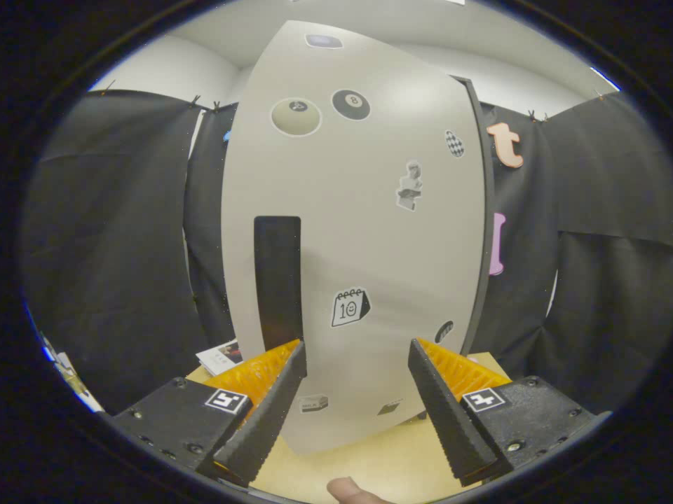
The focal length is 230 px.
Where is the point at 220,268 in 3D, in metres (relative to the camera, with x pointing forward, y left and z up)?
(1.062, 0.591, -0.090)

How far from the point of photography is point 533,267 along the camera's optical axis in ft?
2.511

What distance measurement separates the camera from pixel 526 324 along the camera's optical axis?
80.0cm

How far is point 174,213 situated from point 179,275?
34.2 centimetres

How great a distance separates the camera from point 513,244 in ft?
2.571

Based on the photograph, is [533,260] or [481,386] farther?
[533,260]

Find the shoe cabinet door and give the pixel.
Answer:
(358, 231)

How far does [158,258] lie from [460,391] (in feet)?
3.763

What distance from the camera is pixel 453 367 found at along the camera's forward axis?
0.099m

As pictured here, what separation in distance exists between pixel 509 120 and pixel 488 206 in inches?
38.22

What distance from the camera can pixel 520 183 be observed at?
0.731 meters

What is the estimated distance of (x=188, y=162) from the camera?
0.914m

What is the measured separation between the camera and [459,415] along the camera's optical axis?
5.6 cm

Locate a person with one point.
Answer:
[351, 489]

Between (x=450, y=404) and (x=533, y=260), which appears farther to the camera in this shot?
(x=533, y=260)

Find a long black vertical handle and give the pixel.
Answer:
(277, 280)

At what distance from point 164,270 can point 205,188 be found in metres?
0.496

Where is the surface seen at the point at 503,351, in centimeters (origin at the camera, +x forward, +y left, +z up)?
(84.9, -86.3, -58.6)

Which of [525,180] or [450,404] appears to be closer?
[450,404]

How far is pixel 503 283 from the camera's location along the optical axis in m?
0.816
